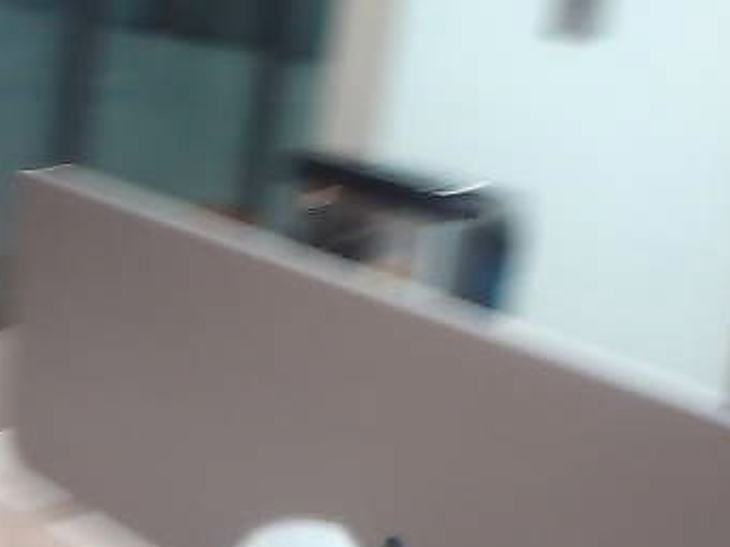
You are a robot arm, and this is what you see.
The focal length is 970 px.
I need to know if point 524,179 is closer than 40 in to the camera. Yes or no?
no
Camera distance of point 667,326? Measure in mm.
~2353 mm
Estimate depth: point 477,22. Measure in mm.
~2372 mm
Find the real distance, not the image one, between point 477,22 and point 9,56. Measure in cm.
~162.3 cm
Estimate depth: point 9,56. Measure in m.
~3.176 m
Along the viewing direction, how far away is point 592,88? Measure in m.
~2.291 m
